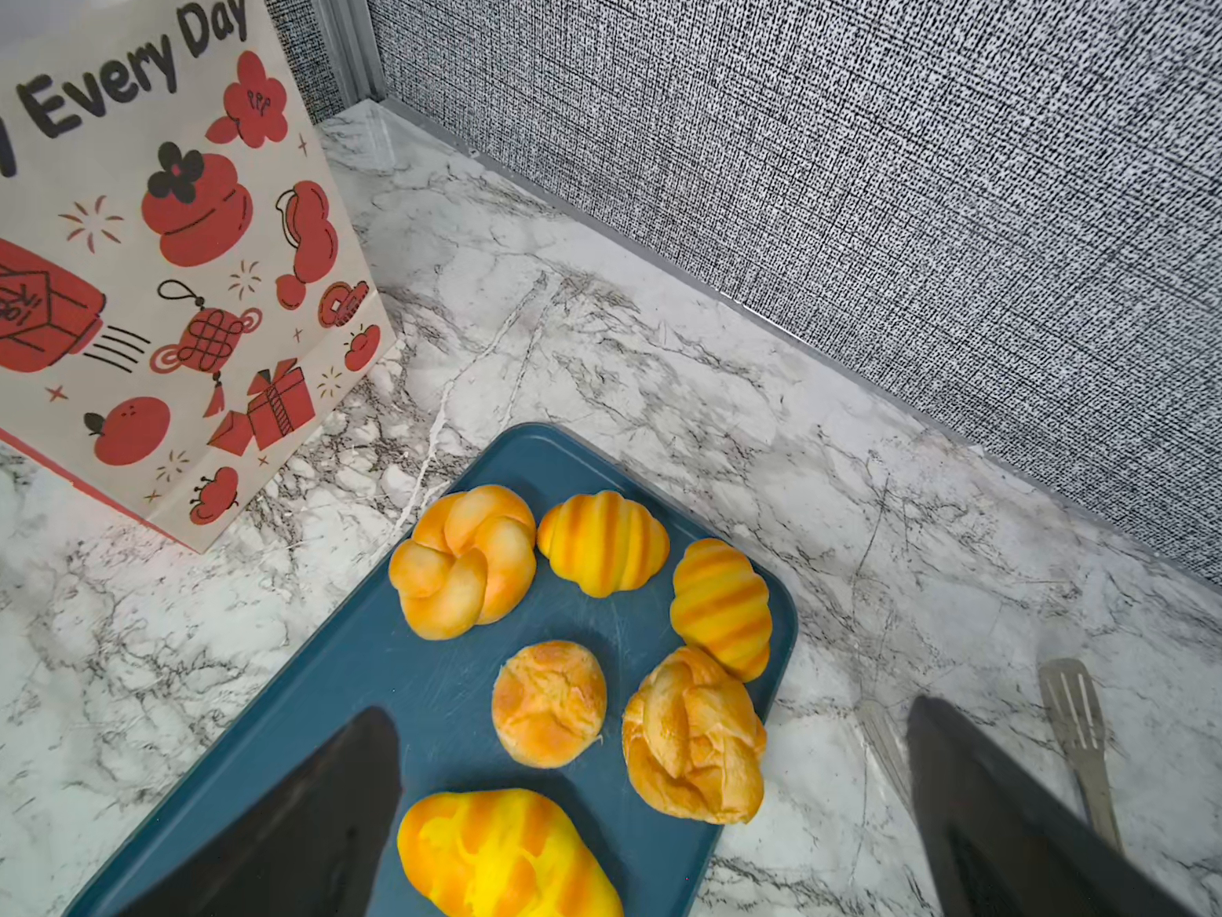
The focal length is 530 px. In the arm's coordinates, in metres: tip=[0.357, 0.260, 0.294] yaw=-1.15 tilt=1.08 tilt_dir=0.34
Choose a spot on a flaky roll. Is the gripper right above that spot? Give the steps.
Flaky roll: pixel (692, 738)
Spot straight below the gripper: (584, 806)
Offset right in the image: about 0.059 m
Offset up in the image: about 0.031 m
Image right, in the arm's axes = (cos(yaw), sin(yaw)) = (cos(-1.15), sin(-1.15)) = (0.408, -0.913)
Image up, in the arm's axes = (-sin(yaw), cos(yaw)) = (0.913, 0.408)
Move = offset right * image right + offset up * image up = 0.059 * (0.408, -0.913) + 0.031 * (0.913, 0.408) = (0.052, -0.041) m
Goal = tip + move = (0.357, 0.260) + (0.052, -0.041) = (0.409, 0.219) m
Length of the move = sqrt(0.052^2 + (-0.041)^2) = 0.066 m
Lined up (within 0.02 m)? 0.066 >= 0.02, so no
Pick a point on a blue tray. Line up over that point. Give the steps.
Blue tray: pixel (424, 686)
Spot straight below the gripper: (584, 806)
Offset right in the image: about -0.105 m
Offset up in the image: about 0.058 m
Image right, in the arm's axes = (cos(yaw), sin(yaw)) = (cos(-1.15), sin(-1.15)) = (0.408, -0.913)
Image up, in the arm's axes = (-sin(yaw), cos(yaw)) = (0.913, 0.408)
Move = offset right * image right + offset up * image up = -0.105 * (0.408, -0.913) + 0.058 * (0.913, 0.408) = (0.010, 0.120) m
Goal = tip + move = (0.357, 0.260) + (0.010, 0.120) = (0.367, 0.380) m
Length of the move = sqrt(0.010^2 + 0.120^2) = 0.120 m
Already lined up (within 0.02 m)? 0.120 >= 0.02, so no
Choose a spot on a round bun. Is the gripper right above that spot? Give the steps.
Round bun: pixel (548, 703)
Spot straight below the gripper: (584, 806)
Offset right in the image: about -0.026 m
Offset up in the image: about 0.045 m
Image right, in the arm's axes = (cos(yaw), sin(yaw)) = (cos(-1.15), sin(-1.15)) = (0.408, -0.913)
Image up, in the arm's axes = (-sin(yaw), cos(yaw)) = (0.913, 0.408)
Move = offset right * image right + offset up * image up = -0.026 * (0.408, -0.913) + 0.045 * (0.913, 0.408) = (0.030, 0.042) m
Goal = tip + move = (0.357, 0.260) + (0.030, 0.042) = (0.387, 0.302) m
Length of the move = sqrt(0.030^2 + 0.042^2) = 0.052 m
Lined up (within 0.02 m)? 0.052 >= 0.02, so no
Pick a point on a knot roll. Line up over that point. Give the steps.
Knot roll: pixel (463, 561)
Spot straight below the gripper: (584, 806)
Offset right in the image: about -0.089 m
Offset up in the image: about 0.123 m
Image right, in the arm's axes = (cos(yaw), sin(yaw)) = (cos(-1.15), sin(-1.15)) = (0.408, -0.913)
Image up, in the arm's axes = (-sin(yaw), cos(yaw)) = (0.913, 0.408)
Move = offset right * image right + offset up * image up = -0.089 * (0.408, -0.913) + 0.123 * (0.913, 0.408) = (0.076, 0.131) m
Goal = tip + move = (0.357, 0.260) + (0.076, 0.131) = (0.433, 0.391) m
Length of the move = sqrt(0.076^2 + 0.131^2) = 0.151 m
Already lined up (within 0.02 m)? 0.151 >= 0.02, so no
